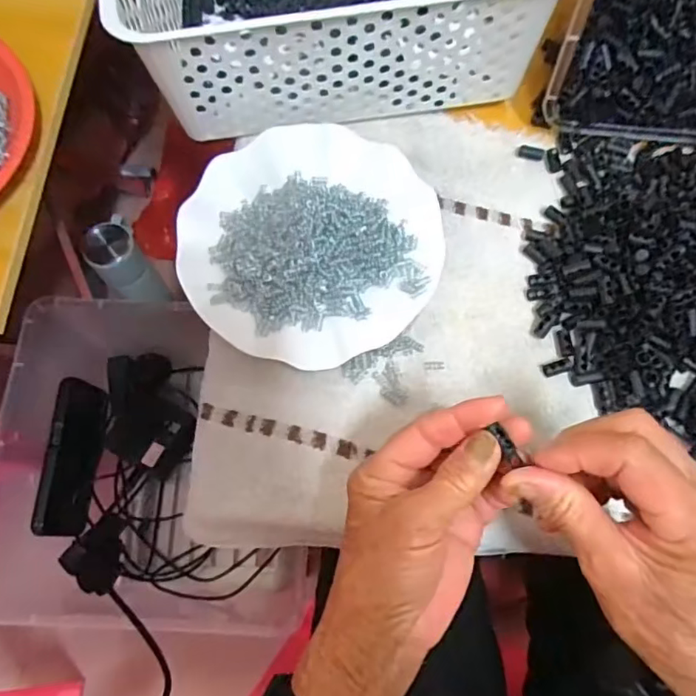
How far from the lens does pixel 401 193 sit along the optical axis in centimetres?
40.9

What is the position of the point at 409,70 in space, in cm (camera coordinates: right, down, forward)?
(4.5, -20.0, 40.0)

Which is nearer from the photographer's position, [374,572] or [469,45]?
[374,572]

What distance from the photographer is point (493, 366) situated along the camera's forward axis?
38.5 centimetres

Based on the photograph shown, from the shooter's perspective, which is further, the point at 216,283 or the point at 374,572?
the point at 216,283

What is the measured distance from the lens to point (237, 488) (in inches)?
14.04

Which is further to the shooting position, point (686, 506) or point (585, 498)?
point (585, 498)

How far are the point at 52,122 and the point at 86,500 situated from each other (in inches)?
15.55

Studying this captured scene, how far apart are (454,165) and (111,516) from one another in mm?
506

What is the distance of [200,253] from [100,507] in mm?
364

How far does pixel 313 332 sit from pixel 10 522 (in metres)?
0.374

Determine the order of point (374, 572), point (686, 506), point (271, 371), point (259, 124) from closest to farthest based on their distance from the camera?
1. point (686, 506)
2. point (374, 572)
3. point (271, 371)
4. point (259, 124)

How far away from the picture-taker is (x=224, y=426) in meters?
0.368

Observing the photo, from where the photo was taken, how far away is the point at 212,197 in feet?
1.332

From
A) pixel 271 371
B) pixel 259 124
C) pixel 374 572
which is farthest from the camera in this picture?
pixel 259 124

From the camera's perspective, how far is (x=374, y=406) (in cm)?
37.3

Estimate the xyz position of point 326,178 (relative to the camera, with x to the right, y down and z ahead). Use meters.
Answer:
(-0.017, -0.129, 0.422)

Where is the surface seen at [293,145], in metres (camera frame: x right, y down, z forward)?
(-0.041, -0.154, 0.420)

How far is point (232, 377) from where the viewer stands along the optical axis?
0.379 meters

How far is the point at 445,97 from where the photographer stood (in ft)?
1.418

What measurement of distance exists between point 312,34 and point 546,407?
0.290 metres

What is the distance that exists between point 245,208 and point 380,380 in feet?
0.535

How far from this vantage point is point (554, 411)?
0.376 m
